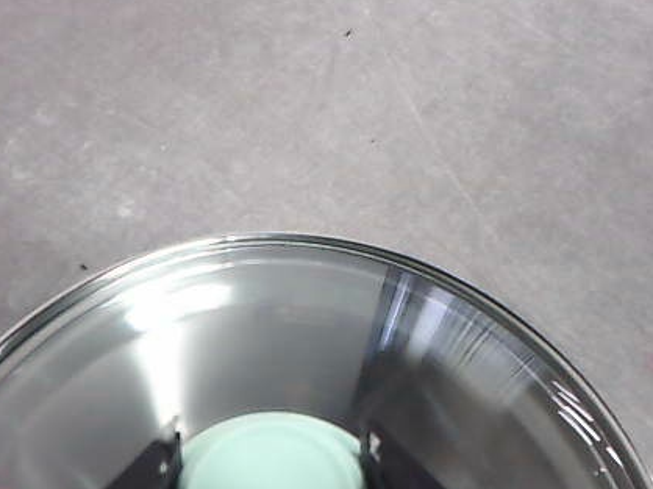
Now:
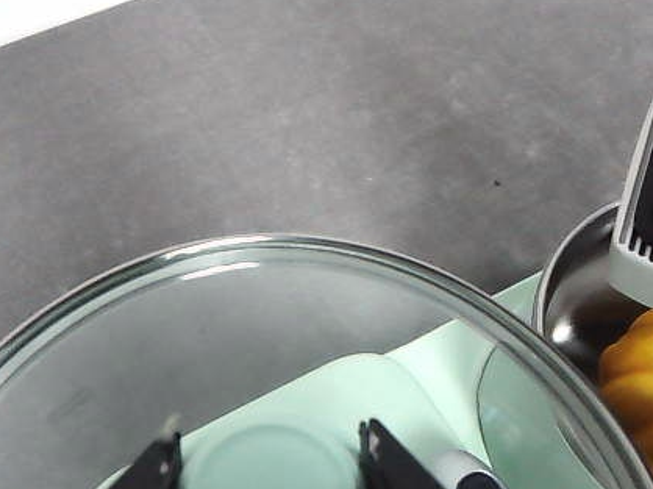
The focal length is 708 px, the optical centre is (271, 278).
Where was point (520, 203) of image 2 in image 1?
hidden
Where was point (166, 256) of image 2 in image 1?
moved
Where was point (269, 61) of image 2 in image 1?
out of view
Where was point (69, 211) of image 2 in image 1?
out of view
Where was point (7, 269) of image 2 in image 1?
out of view
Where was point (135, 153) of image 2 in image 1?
out of view
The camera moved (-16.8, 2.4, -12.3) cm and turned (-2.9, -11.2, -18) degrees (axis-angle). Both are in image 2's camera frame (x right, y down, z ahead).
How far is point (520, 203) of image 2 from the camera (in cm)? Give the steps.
Match in image 1: hidden, so can't triangulate
Depth by eye ≈ 47.1 cm
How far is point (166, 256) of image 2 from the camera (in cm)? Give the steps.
Match in image 1: it moved, so can't triangulate
Depth by eye ≈ 17.7 cm
